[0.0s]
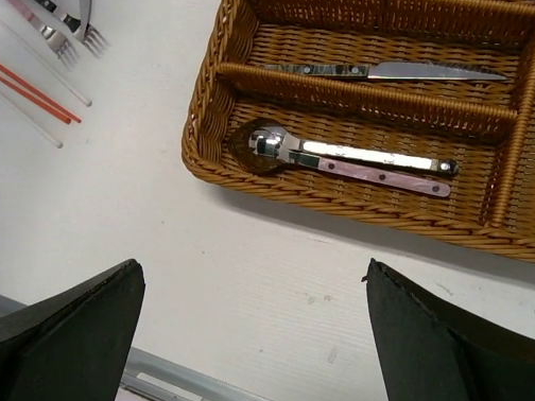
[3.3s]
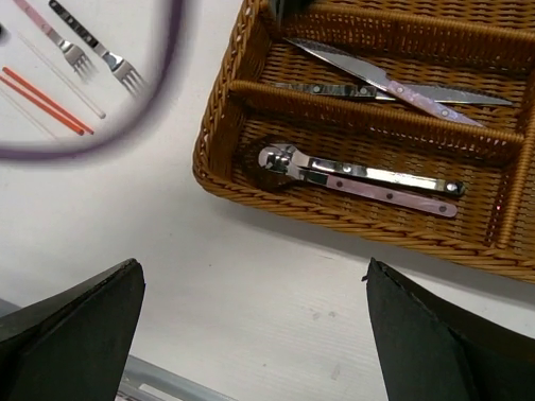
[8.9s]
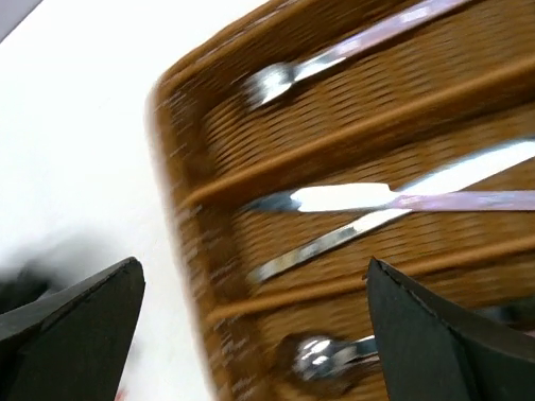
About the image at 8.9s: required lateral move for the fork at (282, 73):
Right
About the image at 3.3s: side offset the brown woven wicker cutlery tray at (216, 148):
Left by 0.049 m
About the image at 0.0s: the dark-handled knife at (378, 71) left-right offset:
Right by 0.104 m
